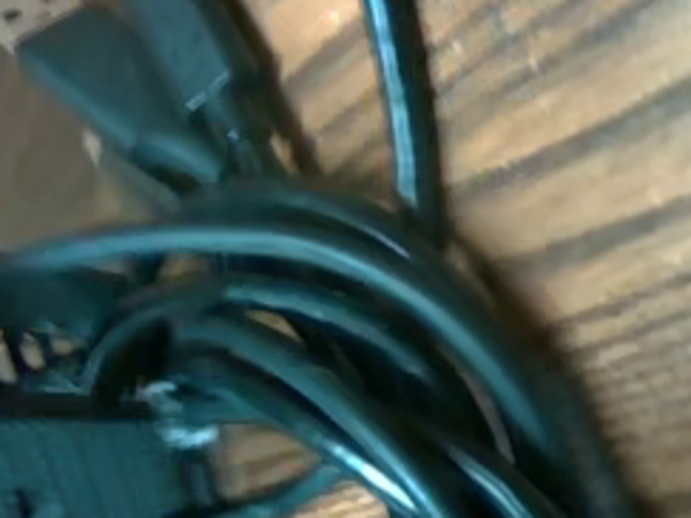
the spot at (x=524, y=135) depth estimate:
97 millimetres
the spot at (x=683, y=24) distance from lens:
80 millimetres
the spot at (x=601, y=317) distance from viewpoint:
94 millimetres
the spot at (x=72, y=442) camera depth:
116 millimetres
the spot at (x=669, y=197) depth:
85 millimetres
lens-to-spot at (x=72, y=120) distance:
171 millimetres
